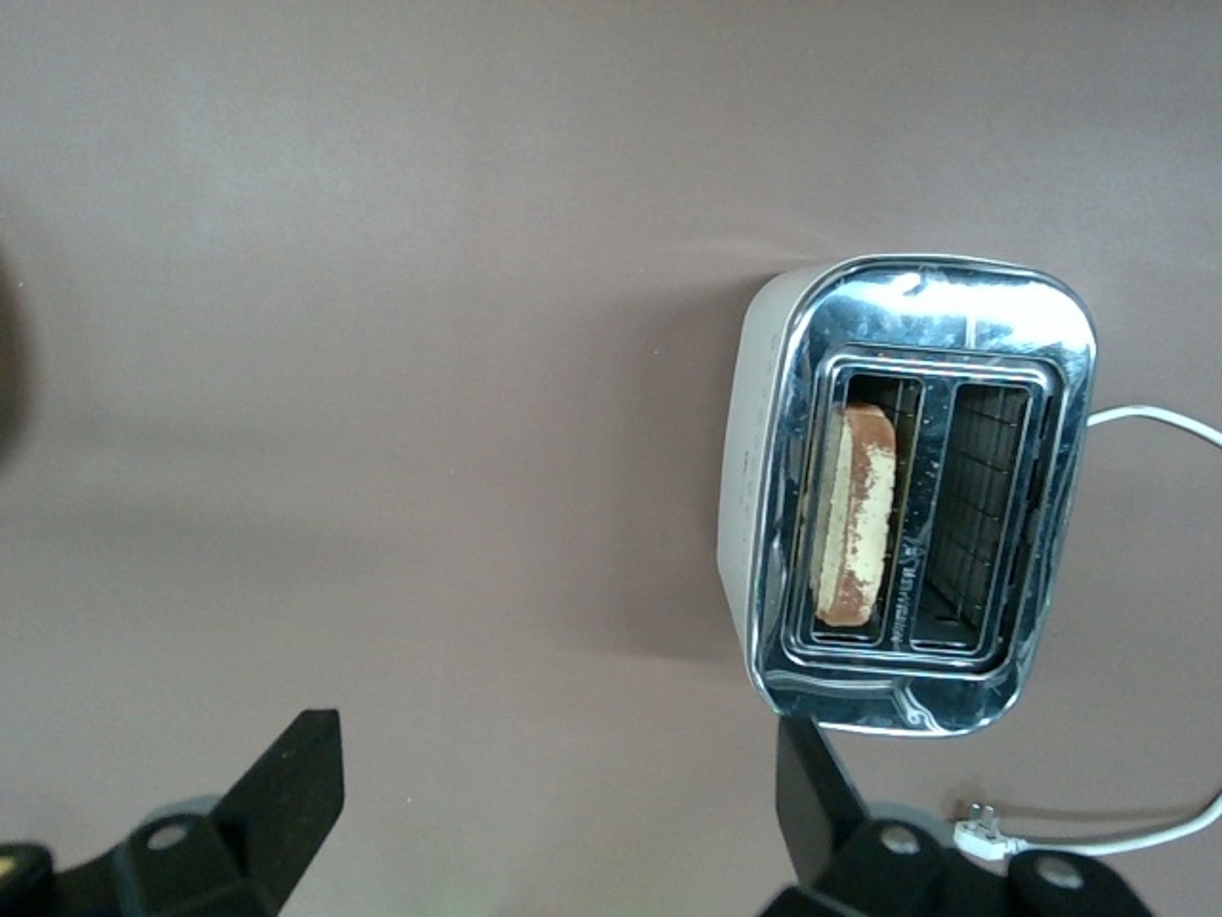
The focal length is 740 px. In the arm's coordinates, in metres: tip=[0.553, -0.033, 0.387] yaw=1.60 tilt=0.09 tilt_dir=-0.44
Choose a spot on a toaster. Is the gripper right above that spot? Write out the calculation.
Toaster: pixel (969, 348)
Spot straight below the gripper: (616, 440)
Offset right in the picture: about 0.171 m
Offset up in the picture: about 0.073 m
Picture right, in the arm's axes = (cos(yaw), sin(yaw)) = (cos(1.60), sin(1.60)) = (-0.029, 1.000)
Picture up, in the arm's axes = (-sin(yaw), cos(yaw)) = (-1.000, -0.029)
Move = offset right * picture right + offset up * picture up = 0.171 * (-0.029, 1.000) + 0.073 * (-1.000, -0.029) = (-0.078, 0.169) m
New position = tip + move = (0.553, -0.033) + (-0.078, 0.169) = (0.475, 0.136) m
Distance to move = sqrt((-0.078)^2 + 0.169^2) = 0.186 m
Lined up (within 0.02 m)? 0.186 >= 0.02, so no
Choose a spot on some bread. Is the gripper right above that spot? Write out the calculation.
Bread: pixel (860, 459)
Spot straight below the gripper: (616, 440)
Offset right in the picture: about 0.113 m
Offset up in the picture: about 0.027 m, after correcting for the viewing angle (in raw pixels, the point is below the landing spot)
Picture right, in the arm's axes = (cos(yaw), sin(yaw)) = (cos(1.60), sin(1.60)) = (-0.029, 1.000)
Picture up, in the arm's axes = (-sin(yaw), cos(yaw)) = (-1.000, -0.029)
Move = offset right * picture right + offset up * picture up = 0.113 * (-0.029, 1.000) + 0.027 * (-1.000, -0.029) = (-0.030, 0.112) m
New position = tip + move = (0.553, -0.033) + (-0.030, 0.112) = (0.523, 0.079) m
Distance to move = sqrt((-0.030)^2 + 0.112^2) = 0.116 m
Lined up (within 0.02 m)? 0.116 >= 0.02, so no
